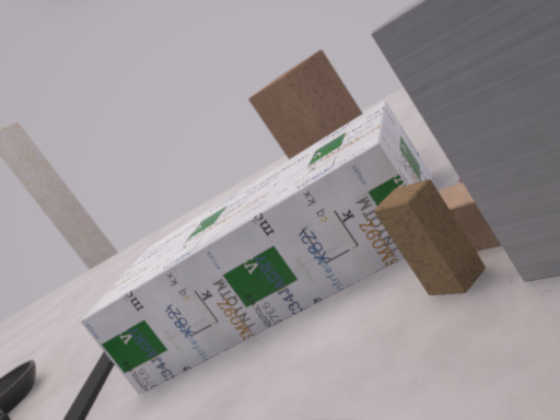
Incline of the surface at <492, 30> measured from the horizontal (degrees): 90
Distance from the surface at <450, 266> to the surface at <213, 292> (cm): 16.5
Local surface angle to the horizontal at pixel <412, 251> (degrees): 90
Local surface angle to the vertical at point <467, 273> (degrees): 0
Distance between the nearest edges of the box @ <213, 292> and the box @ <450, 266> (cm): 4.5
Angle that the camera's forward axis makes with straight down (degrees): 79
